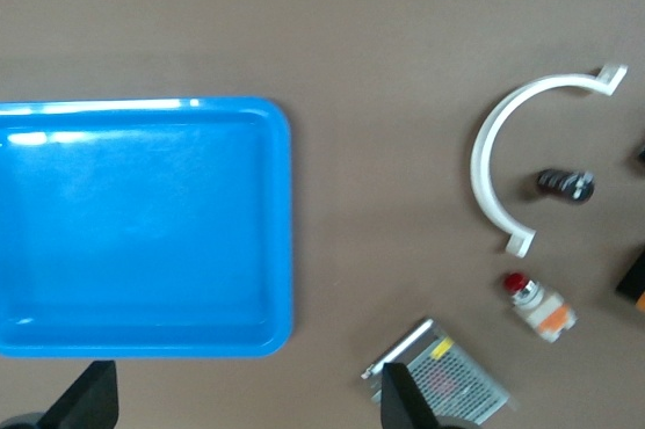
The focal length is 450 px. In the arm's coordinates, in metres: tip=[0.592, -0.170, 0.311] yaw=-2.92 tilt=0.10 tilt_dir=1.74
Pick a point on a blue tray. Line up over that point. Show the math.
Blue tray: pixel (125, 224)
Spot straight below the gripper: (268, 222)
Error right in the picture ≈ -0.151 m
Error up in the picture ≈ -0.002 m
Picture right, in the arm's axes = (cos(yaw), sin(yaw)) = (cos(-2.92), sin(-2.92)) = (-0.976, -0.220)
Picture up, in the arm's axes = (-sin(yaw), cos(yaw)) = (0.220, -0.976)
Move = error right × picture right + error up × picture up = -0.151 × (-0.976, -0.220) + (-0.002) × (0.220, -0.976) = (0.147, 0.035) m
Target = tip + move = (0.592, -0.170) + (0.147, 0.035) = (0.739, -0.135) m
Length of the move = √(0.147² + 0.035²) = 0.151 m
Lined up before moving (within 0.02 m)? 0.151 ≥ 0.02, so no
